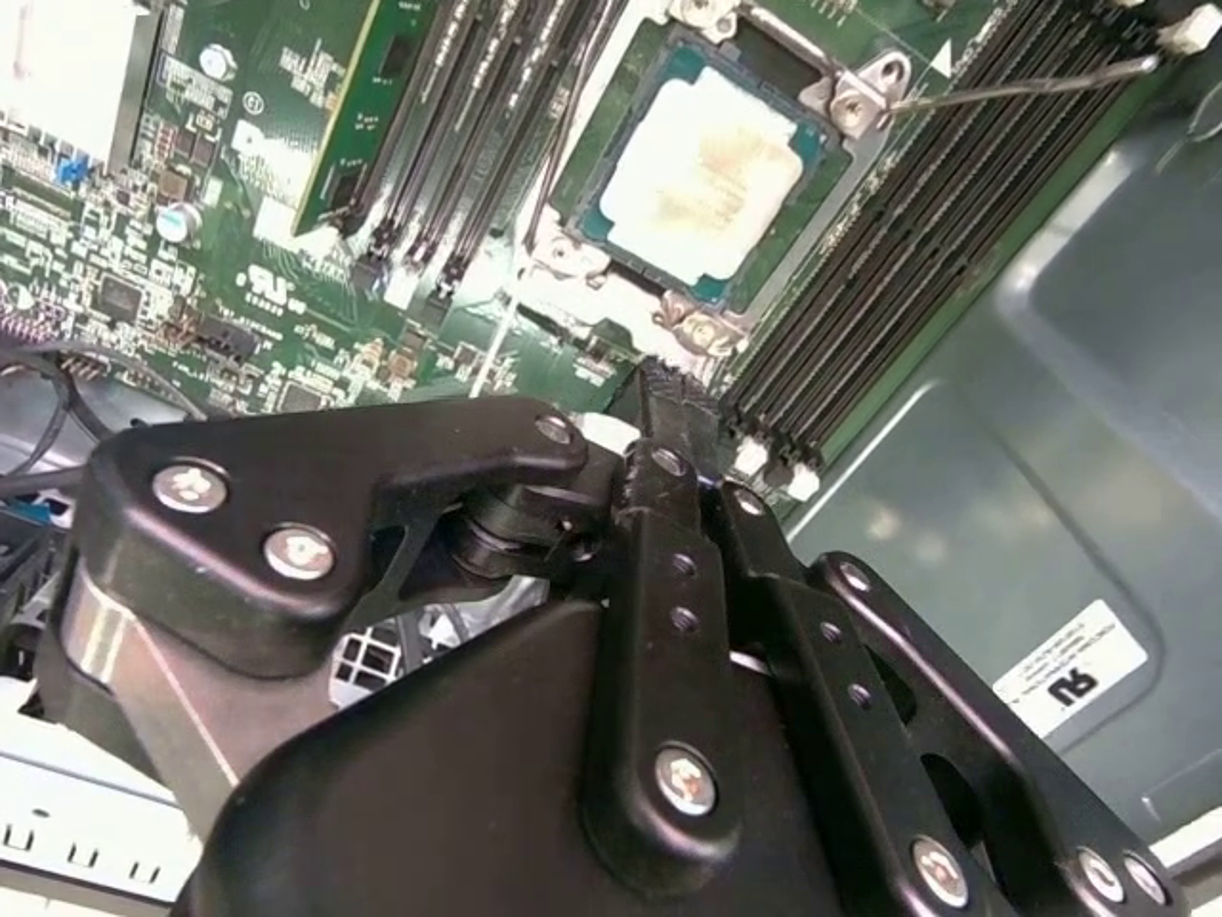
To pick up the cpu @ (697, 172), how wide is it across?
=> Roughly 0.046 metres
